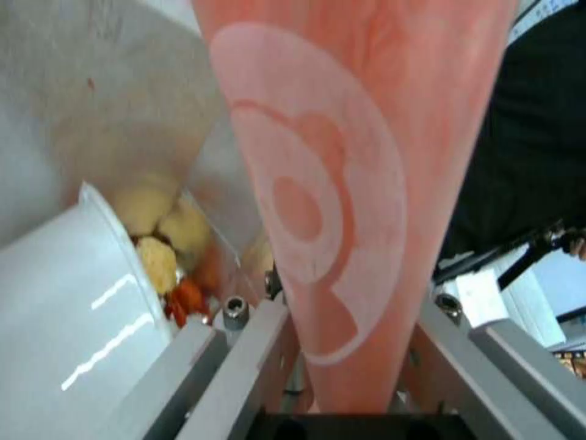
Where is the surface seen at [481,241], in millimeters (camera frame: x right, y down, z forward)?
(436, 37, 680)

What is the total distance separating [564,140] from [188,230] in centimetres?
68.1

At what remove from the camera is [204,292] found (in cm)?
44.0

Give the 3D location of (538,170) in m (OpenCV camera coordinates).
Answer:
(0.487, -0.074, 0.581)

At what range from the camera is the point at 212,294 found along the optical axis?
43.3 centimetres

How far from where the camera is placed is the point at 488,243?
2.218 feet

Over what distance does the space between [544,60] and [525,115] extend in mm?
86

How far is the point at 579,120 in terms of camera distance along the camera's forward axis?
0.539m

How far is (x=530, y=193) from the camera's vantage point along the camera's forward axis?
59.5cm

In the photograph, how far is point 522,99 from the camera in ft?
1.973

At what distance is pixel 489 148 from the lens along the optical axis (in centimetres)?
63.4

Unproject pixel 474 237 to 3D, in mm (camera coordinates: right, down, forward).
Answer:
(422, 30, 683)

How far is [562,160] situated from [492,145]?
11.8 cm

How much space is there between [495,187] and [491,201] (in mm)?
25

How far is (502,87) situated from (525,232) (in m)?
0.241

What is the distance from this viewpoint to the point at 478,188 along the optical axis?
25.40 inches

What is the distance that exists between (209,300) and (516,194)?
628 mm

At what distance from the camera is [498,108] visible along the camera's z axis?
0.630 meters
